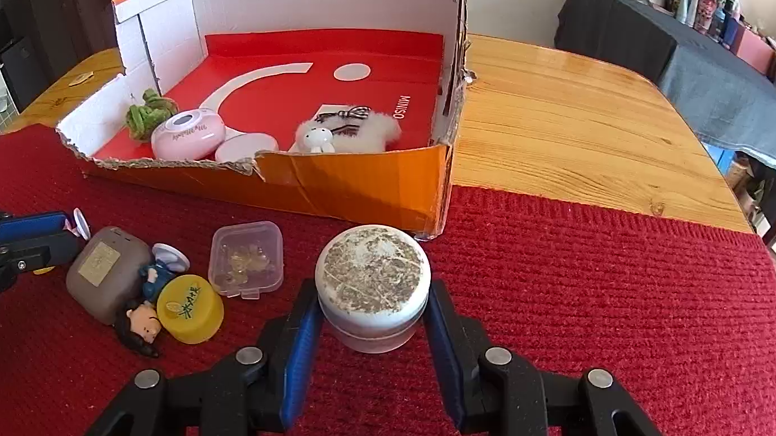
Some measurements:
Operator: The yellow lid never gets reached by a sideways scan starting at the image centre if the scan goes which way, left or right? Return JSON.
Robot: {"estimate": "right"}
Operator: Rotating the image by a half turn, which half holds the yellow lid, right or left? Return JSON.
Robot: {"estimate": "right"}
